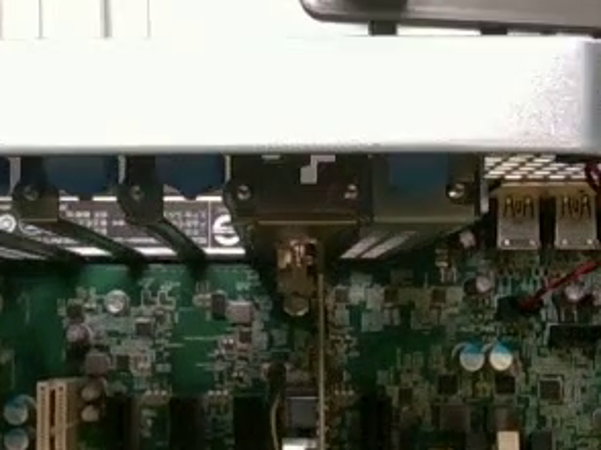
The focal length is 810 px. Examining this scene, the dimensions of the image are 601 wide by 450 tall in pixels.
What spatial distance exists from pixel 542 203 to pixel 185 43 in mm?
170

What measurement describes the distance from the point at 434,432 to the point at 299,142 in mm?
171

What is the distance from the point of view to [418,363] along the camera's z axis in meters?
0.26

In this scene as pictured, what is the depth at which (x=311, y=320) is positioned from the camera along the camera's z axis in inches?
10.33

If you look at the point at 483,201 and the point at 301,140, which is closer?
the point at 301,140

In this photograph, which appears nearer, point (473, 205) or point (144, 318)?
point (473, 205)

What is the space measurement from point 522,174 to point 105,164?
0.417ft

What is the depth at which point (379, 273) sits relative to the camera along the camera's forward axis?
0.869ft

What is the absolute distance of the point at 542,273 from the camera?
0.27 m

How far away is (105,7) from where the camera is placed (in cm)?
28.8

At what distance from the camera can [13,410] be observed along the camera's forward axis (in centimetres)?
24.9

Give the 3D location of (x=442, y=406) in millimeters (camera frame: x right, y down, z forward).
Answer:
(46, 59, 258)

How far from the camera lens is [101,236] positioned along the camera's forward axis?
0.651ft

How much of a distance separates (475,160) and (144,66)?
7.1 cm

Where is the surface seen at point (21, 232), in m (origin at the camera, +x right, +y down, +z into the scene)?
(-0.066, 0.002, 0.190)

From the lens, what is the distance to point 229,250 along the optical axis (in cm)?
25.9

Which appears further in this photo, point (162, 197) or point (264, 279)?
point (264, 279)

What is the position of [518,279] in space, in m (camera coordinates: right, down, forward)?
(0.071, 0.018, 0.265)

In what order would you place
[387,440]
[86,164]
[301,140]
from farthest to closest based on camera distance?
[387,440] > [86,164] > [301,140]

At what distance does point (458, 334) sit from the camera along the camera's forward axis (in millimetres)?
263

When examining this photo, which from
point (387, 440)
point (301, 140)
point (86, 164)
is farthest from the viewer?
point (387, 440)

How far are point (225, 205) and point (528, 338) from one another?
0.14 m

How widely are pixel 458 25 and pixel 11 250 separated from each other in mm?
170
